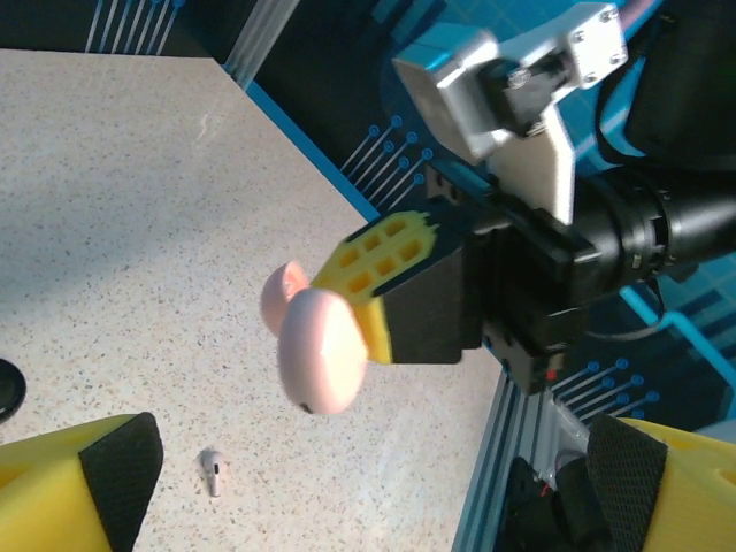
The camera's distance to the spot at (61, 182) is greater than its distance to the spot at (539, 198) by 246 millimeters.
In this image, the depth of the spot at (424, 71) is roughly 146 millimeters.
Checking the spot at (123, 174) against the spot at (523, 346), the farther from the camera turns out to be the spot at (123, 174).
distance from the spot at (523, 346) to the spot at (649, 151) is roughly 98 millimeters
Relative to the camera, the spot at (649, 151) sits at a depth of 184 millimeters.
